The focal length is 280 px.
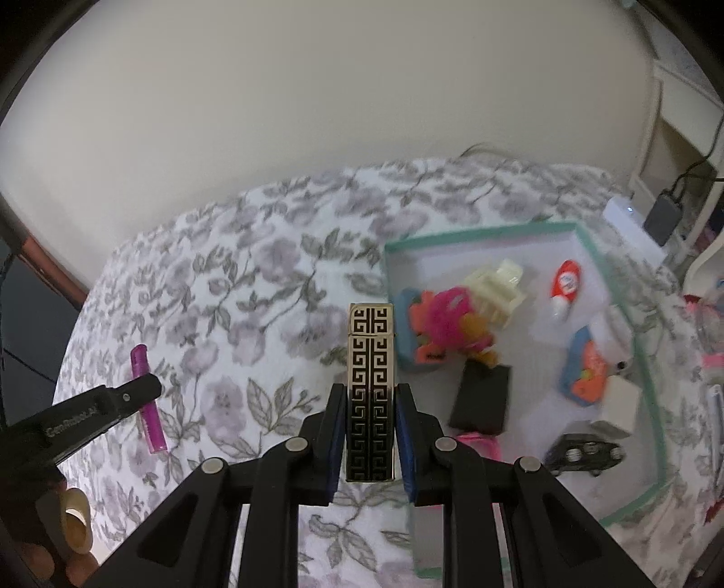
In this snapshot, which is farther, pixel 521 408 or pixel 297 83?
pixel 297 83

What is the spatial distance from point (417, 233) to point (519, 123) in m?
0.296

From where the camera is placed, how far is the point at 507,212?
298 millimetres

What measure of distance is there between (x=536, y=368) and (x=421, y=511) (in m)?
0.150

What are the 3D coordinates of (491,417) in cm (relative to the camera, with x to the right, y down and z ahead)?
(8.6, 6.9, 17.1)

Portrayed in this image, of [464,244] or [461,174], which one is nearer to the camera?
[464,244]

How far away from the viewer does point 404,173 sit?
0.373 meters

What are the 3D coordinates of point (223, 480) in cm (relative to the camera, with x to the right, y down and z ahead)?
(-4.0, 4.5, 6.0)

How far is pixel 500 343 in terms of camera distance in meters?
0.223

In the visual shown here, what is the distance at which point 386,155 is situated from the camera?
41.9 cm

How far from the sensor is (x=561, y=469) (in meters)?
0.140

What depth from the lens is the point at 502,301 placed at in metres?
0.214

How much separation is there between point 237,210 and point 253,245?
0.433 feet

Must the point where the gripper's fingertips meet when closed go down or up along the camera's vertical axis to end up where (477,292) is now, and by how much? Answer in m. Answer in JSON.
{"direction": "up", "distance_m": 0.058}

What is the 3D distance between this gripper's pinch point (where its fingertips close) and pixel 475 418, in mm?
92

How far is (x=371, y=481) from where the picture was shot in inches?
4.00

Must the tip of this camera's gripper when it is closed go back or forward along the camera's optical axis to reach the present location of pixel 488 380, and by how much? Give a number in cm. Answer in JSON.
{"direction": "forward", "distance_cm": 5.6}

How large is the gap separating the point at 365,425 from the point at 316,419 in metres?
0.022

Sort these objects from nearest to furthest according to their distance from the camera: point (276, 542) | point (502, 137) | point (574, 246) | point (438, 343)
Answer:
point (276, 542) → point (438, 343) → point (574, 246) → point (502, 137)

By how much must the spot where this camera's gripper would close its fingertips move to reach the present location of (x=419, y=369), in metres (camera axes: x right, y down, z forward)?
(0.041, 0.005, 0.091)

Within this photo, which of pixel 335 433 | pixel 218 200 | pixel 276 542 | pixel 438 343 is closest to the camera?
pixel 276 542

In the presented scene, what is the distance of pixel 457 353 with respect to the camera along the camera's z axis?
0.227 metres

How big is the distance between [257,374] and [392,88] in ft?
1.427

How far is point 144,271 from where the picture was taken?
0.431m

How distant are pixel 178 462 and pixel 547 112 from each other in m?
0.716

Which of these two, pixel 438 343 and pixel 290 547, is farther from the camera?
pixel 438 343

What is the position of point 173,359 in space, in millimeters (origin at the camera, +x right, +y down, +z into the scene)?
(-253, 54, 297)
